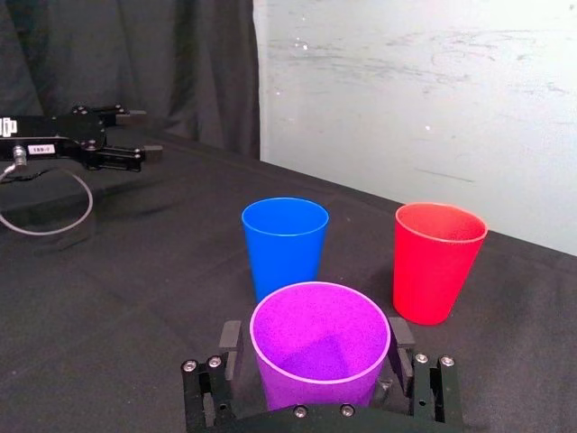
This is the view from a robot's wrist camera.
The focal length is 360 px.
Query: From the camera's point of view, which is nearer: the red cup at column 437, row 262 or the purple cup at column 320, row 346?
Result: The purple cup
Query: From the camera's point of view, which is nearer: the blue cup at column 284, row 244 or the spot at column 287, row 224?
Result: The blue cup at column 284, row 244
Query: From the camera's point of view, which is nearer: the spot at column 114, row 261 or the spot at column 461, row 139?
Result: The spot at column 114, row 261
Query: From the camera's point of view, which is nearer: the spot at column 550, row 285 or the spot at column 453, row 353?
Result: The spot at column 453, row 353
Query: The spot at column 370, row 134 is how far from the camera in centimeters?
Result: ~79.1 cm
